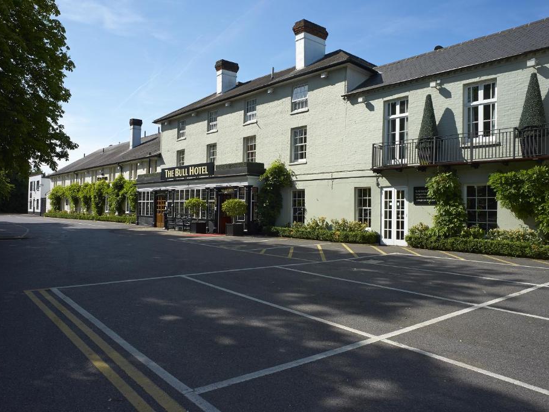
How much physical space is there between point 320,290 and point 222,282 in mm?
2120

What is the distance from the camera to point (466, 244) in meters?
14.9

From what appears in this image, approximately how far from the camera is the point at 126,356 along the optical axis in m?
4.30

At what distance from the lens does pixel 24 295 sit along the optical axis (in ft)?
23.0

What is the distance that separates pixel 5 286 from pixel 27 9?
11.5 m

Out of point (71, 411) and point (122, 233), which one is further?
point (122, 233)

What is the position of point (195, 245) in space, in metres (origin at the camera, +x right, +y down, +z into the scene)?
(-3.30, 1.67, 16.56)

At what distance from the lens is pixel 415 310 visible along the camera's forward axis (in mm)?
6633

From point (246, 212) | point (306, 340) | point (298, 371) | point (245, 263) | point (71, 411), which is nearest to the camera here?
point (71, 411)

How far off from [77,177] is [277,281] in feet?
165

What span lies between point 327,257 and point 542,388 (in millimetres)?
9546

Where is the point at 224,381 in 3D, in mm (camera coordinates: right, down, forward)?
(-472, 1655, 3747)

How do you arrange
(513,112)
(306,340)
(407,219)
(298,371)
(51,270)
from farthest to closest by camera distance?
(407,219)
(513,112)
(51,270)
(306,340)
(298,371)

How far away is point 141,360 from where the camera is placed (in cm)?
421

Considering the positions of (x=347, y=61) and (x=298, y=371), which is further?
(x=347, y=61)

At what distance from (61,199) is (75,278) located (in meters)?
52.1

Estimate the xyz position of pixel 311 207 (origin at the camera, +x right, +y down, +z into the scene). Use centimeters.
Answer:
(195, 6, 2136)

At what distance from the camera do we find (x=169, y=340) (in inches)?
190

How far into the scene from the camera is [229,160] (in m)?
26.8

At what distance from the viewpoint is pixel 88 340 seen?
4748mm

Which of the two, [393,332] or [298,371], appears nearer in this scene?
[298,371]

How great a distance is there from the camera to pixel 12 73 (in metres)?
13.8

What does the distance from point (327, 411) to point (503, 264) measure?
425 inches
